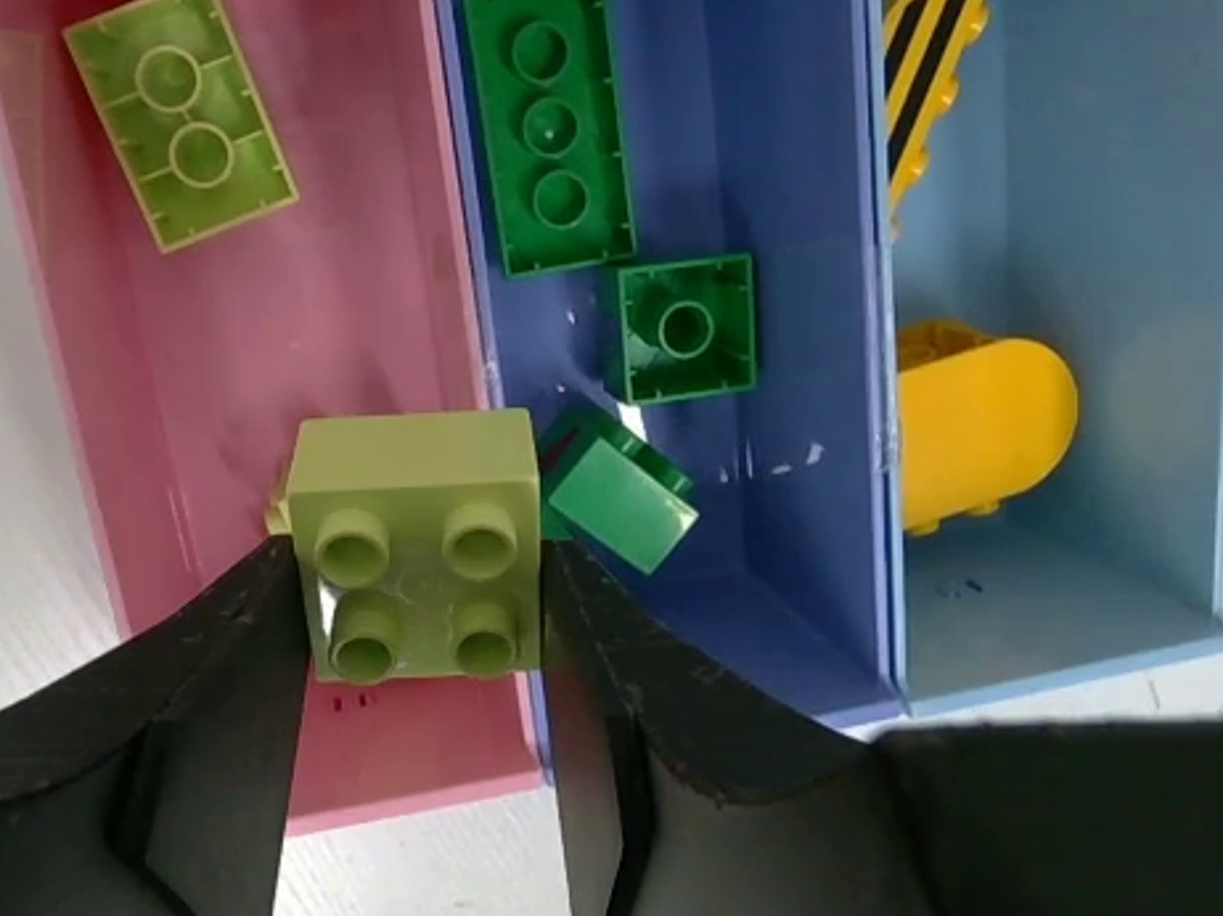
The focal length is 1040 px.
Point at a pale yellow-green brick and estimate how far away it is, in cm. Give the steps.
Location: (414, 544)
Opposite edges: (399, 417), (412, 679)
Apparent span = sqrt((412 - 399)^2 + (679 - 417)^2) = 262 px
Actual span: about 3.7 cm
Depth = focal length * actual span / apparent span = 1040 * 3.7 / 262 = 14.7 cm
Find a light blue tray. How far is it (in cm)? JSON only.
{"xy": [1115, 146], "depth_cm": 22.0}
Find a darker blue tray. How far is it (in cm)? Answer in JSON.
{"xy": [784, 117], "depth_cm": 21.0}
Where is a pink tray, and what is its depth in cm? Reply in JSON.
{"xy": [324, 305], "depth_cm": 24.6}
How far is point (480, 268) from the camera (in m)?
0.180
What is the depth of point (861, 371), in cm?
19.7
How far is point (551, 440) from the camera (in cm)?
25.4
